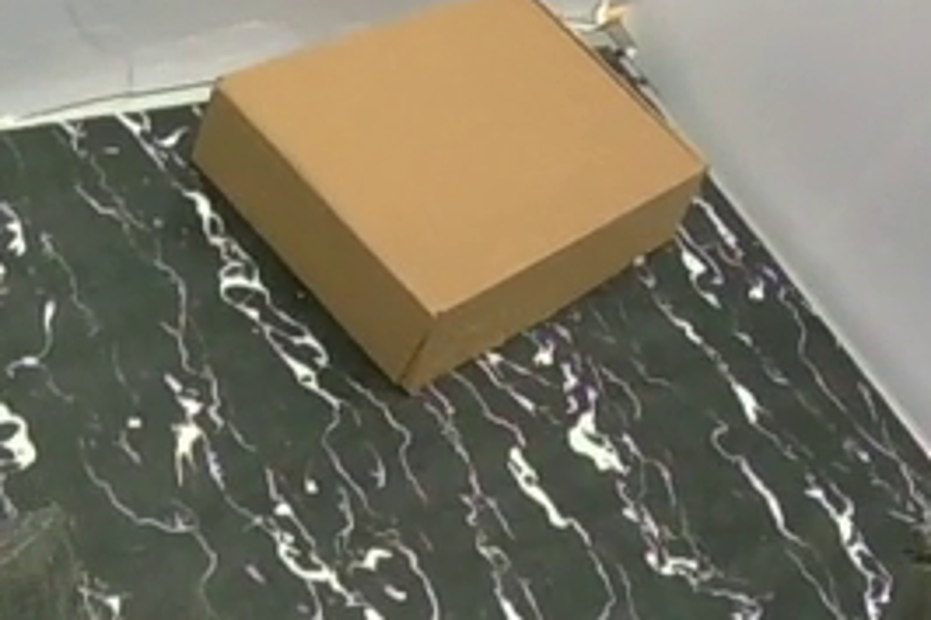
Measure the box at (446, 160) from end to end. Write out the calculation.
Physical span ≈ 20.1 cm
Opposite edges: (338, 42), (572, 298)
Span in the image = √((572 − 338)² + (298 − 42)²) = 347 px
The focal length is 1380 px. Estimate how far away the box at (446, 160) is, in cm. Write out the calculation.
Distance from the camera = focal length × physical span ÷ span in the image = 1380 × 20.1 ÷ 347 = 79.9 cm
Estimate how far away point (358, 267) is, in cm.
72.2
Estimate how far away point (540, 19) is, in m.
0.892
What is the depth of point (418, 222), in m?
0.734
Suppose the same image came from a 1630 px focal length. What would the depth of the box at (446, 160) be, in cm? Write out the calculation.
Distance from the camera = focal length × physical span ÷ span in the image = 1630 × 20.1 ÷ 347 = 94.4 cm
